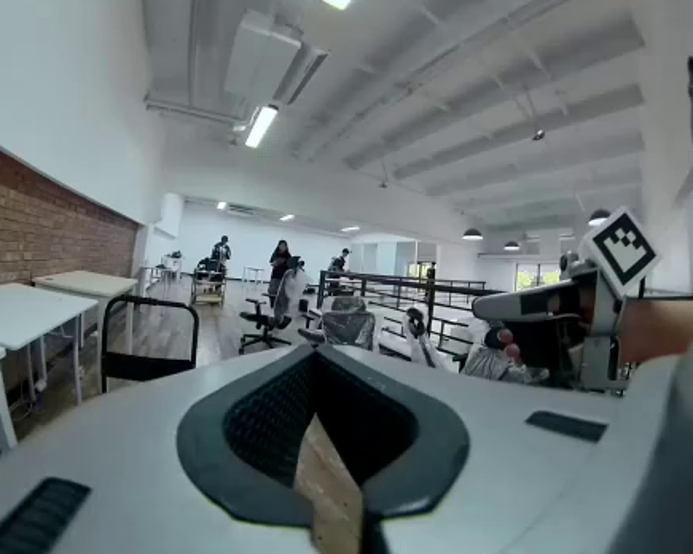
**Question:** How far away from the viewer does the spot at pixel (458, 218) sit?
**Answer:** About 7.07m

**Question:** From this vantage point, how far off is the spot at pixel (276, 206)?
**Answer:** About 4.42m

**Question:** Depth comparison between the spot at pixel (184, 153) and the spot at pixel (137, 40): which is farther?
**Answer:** The spot at pixel (184, 153)

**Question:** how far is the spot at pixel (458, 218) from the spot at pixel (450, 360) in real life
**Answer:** About 6.04m

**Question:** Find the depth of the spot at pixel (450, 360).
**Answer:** About 2.17m

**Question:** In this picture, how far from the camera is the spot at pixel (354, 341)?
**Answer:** About 2.31m

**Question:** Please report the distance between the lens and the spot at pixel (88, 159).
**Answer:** About 1.04m

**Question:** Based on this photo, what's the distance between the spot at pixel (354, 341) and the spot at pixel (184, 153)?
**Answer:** About 4.26m

